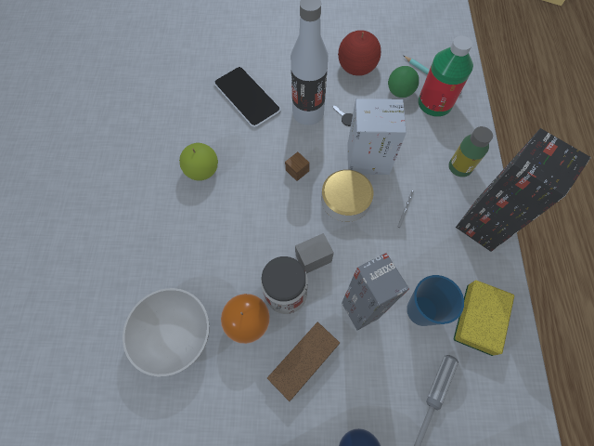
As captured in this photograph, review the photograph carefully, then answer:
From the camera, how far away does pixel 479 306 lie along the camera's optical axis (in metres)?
0.58

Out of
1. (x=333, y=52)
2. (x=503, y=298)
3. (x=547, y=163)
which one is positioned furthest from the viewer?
(x=333, y=52)

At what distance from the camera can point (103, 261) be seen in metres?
0.65

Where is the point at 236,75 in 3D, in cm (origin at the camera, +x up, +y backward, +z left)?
(29.1, -78.6, 12.0)

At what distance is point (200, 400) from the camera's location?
0.56 metres

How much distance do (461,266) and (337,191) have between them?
23.1 cm

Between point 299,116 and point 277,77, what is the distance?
12.1 centimetres

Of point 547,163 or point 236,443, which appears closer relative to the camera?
point 547,163

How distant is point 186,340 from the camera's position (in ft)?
1.94

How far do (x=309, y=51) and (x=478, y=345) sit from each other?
49.2cm

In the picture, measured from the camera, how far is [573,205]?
1.44 metres

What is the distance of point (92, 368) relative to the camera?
582mm

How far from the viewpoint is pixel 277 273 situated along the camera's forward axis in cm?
53.6

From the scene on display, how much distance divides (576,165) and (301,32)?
0.40 meters

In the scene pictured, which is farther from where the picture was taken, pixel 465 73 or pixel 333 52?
pixel 333 52

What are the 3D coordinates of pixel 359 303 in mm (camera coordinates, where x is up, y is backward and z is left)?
(-102, -504, -79)

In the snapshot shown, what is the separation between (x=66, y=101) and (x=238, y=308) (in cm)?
55.9

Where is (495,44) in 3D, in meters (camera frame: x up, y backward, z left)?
(0.788, -1.753, -0.874)

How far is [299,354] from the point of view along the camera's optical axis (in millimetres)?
562

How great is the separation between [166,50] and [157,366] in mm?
623

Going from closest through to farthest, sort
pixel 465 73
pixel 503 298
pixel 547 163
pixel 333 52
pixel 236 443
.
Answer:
pixel 547 163
pixel 236 443
pixel 503 298
pixel 465 73
pixel 333 52

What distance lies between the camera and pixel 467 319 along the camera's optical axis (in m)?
0.57
